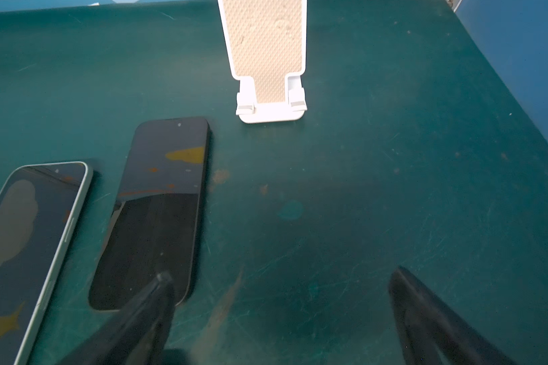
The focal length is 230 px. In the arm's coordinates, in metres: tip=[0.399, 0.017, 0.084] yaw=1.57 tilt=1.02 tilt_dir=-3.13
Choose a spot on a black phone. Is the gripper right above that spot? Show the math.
Black phone: at (160, 208)
Spot straight below the gripper: (279, 289)
Gap right in the image ≈ -0.095 m
Gap up in the image ≈ 0.054 m
Image right, in the arm's axes = (cos(yaw), sin(yaw)) = (cos(1.57), sin(1.57)) = (0.001, 1.000)
Image up, in the arm's axes = (-sin(yaw), cos(yaw)) = (-1.000, 0.001)
Move = gap right × image right + gap up × image up = -0.095 × (0.001, 1.000) + 0.054 × (-1.000, 0.001) = (-0.054, -0.095) m
New position = tip + move = (0.399, 0.017) + (-0.054, -0.095) = (0.345, -0.078) m
Distance to move = √((-0.054)² + (-0.095)²) = 0.109 m
Lined up (within 0.02 m)? 0.109 ≥ 0.02, so no
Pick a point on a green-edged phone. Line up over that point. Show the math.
Green-edged phone: at (21, 246)
Spot straight below the gripper: (279, 289)
Gap right in the image ≈ -0.197 m
Gap up in the image ≈ 0.029 m
Image right, in the arm's axes = (cos(yaw), sin(yaw)) = (cos(1.57), sin(1.57)) = (0.001, 1.000)
Image up, in the arm's axes = (-sin(yaw), cos(yaw)) = (-1.000, 0.001)
Move = gap right × image right + gap up × image up = -0.197 × (0.001, 1.000) + 0.029 × (-1.000, 0.001) = (-0.029, -0.197) m
New position = tip + move = (0.399, 0.017) + (-0.029, -0.197) = (0.370, -0.180) m
Distance to move = √((-0.029)² + (-0.197)²) = 0.199 m
Lined up to begin with (within 0.02 m)? 0.199 ≥ 0.02, so no
